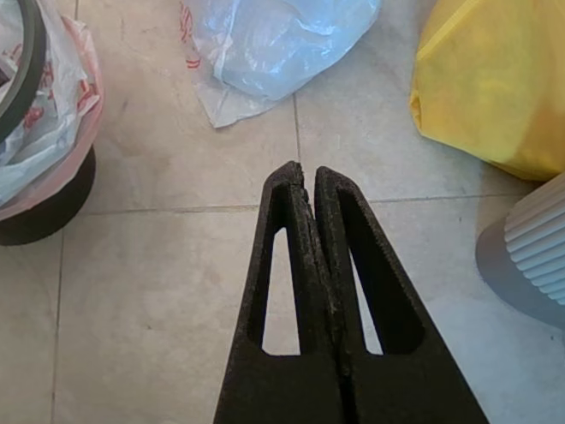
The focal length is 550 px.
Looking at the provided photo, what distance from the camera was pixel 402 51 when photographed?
77.5 cm

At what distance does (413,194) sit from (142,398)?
411 millimetres

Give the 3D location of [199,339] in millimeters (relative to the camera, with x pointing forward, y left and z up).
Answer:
(651, 97, -150)

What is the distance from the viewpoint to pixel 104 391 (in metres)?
0.611

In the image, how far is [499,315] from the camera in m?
0.674

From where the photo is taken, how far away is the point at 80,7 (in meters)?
0.805

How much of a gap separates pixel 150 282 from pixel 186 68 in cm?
29.4

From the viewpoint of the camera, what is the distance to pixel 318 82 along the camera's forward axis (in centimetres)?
75.3

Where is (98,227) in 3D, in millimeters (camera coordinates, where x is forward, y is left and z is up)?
(680, 229, -19)

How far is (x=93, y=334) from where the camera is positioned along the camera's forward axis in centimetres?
63.0

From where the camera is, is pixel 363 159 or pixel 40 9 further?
pixel 363 159

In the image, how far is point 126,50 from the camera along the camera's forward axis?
2.515 feet

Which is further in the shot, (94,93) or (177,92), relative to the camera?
(177,92)

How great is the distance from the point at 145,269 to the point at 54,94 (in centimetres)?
27.1

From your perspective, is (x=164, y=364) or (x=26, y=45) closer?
(x=26, y=45)

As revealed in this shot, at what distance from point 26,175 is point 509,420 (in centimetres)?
57.7

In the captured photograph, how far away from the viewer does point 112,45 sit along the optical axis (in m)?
0.772

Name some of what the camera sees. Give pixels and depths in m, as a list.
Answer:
- full trash bag (275, 24): 0.658 m
